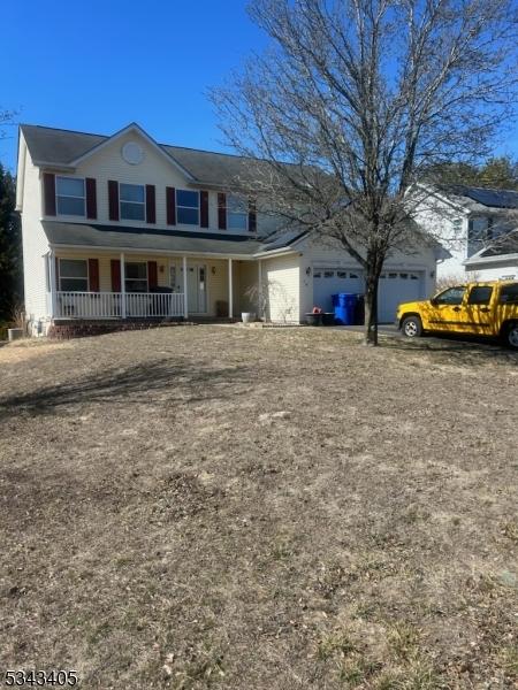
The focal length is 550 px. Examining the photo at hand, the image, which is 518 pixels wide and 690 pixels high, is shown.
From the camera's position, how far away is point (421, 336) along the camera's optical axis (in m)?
15.1

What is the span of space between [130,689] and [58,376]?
26.5ft

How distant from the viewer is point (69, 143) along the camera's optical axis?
21891 millimetres

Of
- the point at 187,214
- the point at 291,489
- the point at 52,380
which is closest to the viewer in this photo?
the point at 291,489

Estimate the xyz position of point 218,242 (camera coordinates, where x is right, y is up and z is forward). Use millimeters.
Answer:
(-1637, 4126, 22141)

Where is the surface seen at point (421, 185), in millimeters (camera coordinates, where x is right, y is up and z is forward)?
(3211, 3143, 10898)

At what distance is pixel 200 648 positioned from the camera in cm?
276

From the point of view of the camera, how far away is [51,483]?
4.91 metres

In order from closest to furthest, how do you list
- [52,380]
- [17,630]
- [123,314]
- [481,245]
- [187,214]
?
[17,630]
[52,380]
[481,245]
[123,314]
[187,214]

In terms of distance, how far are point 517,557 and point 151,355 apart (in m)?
8.78

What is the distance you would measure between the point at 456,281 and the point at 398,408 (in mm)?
21394

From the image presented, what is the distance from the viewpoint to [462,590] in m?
3.15

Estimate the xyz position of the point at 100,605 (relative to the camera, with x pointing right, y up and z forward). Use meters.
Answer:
(-0.89, -1.47, 3.11)

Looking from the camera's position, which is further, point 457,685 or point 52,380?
point 52,380

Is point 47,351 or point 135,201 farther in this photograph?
point 135,201

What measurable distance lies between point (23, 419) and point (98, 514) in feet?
11.6

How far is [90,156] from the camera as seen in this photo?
67.7 feet

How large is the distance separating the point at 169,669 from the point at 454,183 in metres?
10.3

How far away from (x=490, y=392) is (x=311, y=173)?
238 inches

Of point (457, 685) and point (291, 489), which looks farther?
point (291, 489)

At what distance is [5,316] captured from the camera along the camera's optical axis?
29438 mm

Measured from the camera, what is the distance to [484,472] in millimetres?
4734

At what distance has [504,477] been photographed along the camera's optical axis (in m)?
4.61
